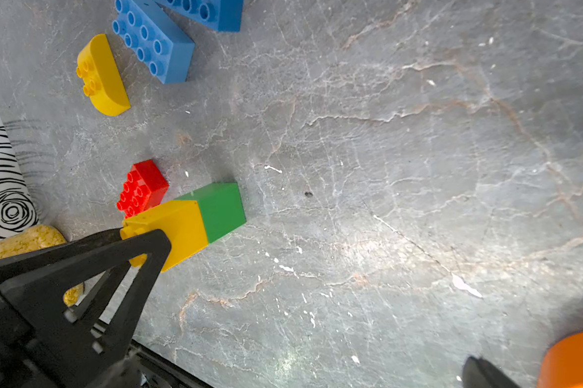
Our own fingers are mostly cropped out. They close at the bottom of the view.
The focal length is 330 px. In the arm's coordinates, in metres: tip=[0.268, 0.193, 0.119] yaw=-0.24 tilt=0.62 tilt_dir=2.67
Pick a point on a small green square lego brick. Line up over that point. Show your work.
Small green square lego brick: at (219, 195)
Where the gripper would land: (423, 230)
Offset right in the picture: about -0.140 m
Offset up in the picture: about -0.005 m, ignoring height (the point only appears above the landing spot because of the viewpoint)
Picture right, in the arm's axes = (cos(yaw), sin(yaw)) = (cos(-0.24), sin(-0.24)) = (0.971, -0.238)
Picture up, in the arm's axes = (-sin(yaw), cos(yaw)) = (0.238, 0.971)
Move = offset right * picture right + offset up * picture up = -0.140 * (0.971, -0.238) + (-0.005) * (0.238, 0.971) = (-0.137, 0.028) m
Goal = tip + move = (0.268, 0.193) + (-0.137, 0.028) = (0.131, 0.221) m
Length of the move = sqrt((-0.137)^2 + 0.028^2) = 0.140 m
Already lined up (within 0.02 m)? 0.140 >= 0.02, so no
